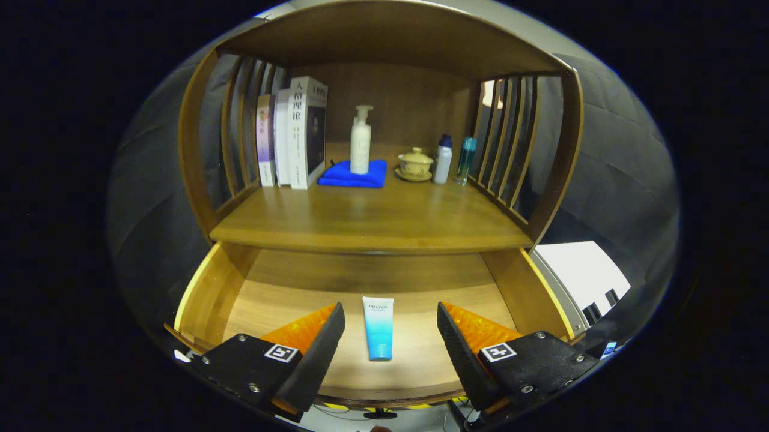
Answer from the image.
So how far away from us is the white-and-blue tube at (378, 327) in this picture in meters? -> ~0.234 m.
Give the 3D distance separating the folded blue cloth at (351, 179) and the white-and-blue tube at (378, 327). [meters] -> ~0.320 m.
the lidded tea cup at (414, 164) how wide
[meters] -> ~0.072 m.
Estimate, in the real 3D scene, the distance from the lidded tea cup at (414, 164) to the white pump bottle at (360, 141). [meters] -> ~0.132 m.
